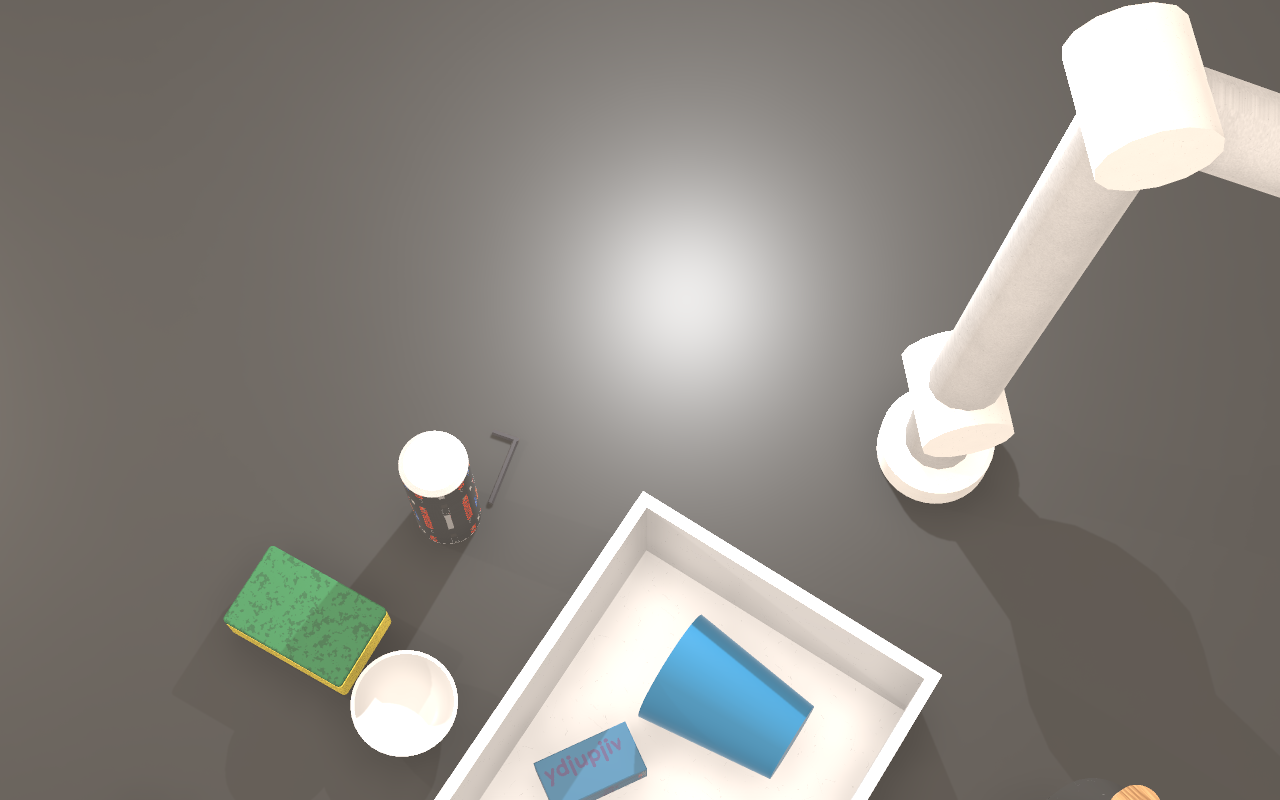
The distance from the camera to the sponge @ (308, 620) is 1.50 m.
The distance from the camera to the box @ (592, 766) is 1.46 m.
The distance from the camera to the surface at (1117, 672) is 1.53 m.
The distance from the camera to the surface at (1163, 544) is 1.56 m.
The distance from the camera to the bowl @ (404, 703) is 1.51 m.
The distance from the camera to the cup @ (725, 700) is 1.43 m.
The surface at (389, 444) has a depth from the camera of 1.59 m.
